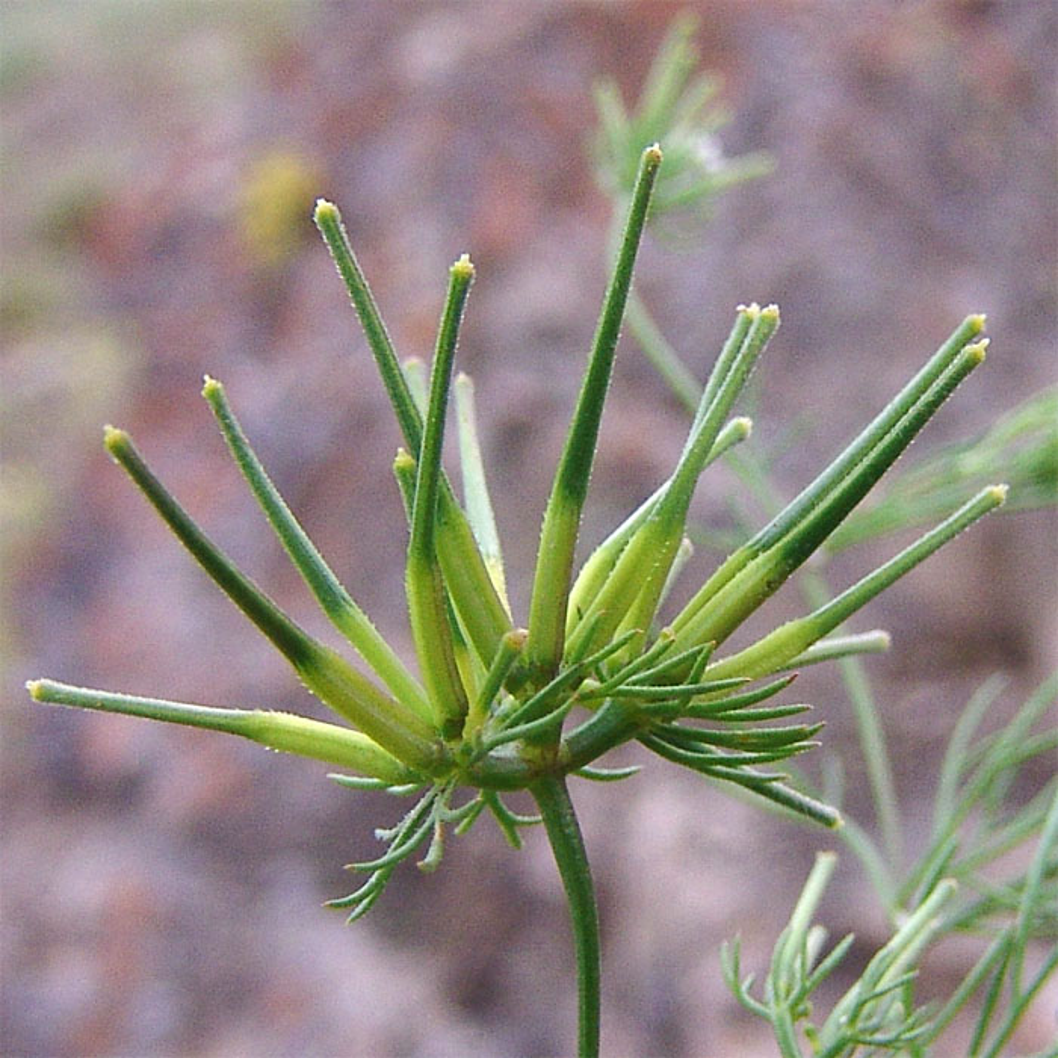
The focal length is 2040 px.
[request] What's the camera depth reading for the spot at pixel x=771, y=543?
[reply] 72 millimetres
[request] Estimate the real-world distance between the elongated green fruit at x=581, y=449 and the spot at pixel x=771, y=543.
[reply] 8 millimetres
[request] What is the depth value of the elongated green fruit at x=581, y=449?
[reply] 70 millimetres
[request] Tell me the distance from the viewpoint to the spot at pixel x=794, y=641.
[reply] 73 millimetres
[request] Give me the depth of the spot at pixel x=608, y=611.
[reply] 73 millimetres
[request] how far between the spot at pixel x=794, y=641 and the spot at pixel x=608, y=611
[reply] 7 millimetres
